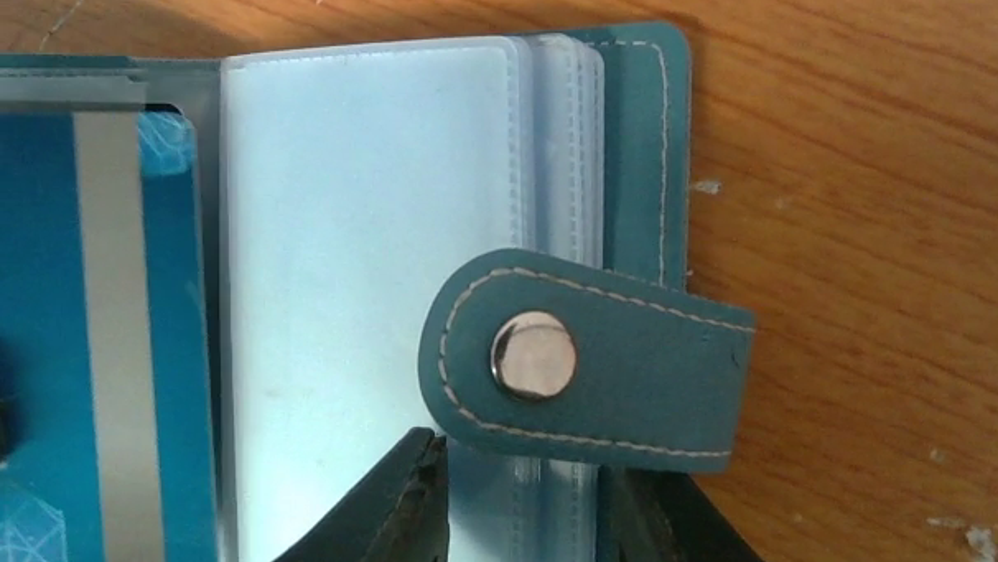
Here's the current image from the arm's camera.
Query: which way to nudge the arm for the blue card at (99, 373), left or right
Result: left
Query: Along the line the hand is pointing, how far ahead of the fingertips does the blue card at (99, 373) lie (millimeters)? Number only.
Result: 6
